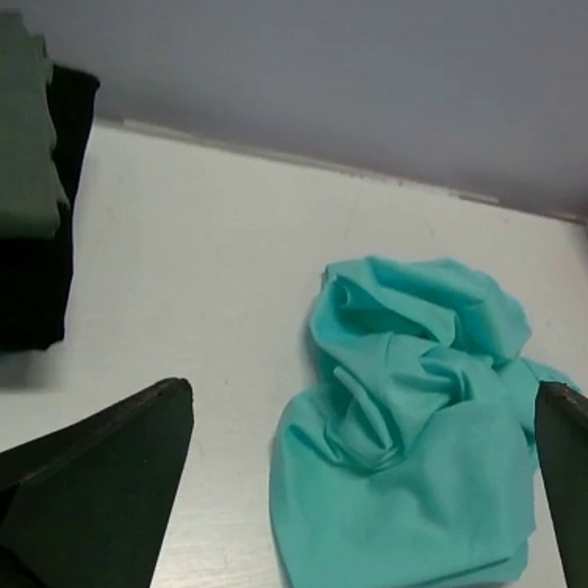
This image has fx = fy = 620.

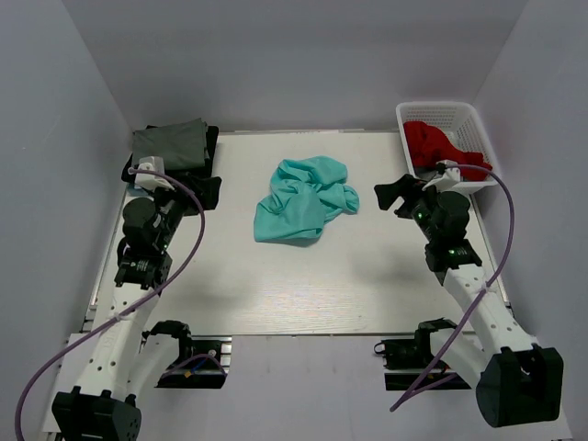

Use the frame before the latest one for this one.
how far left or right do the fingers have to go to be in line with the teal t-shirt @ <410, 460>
25 millimeters right
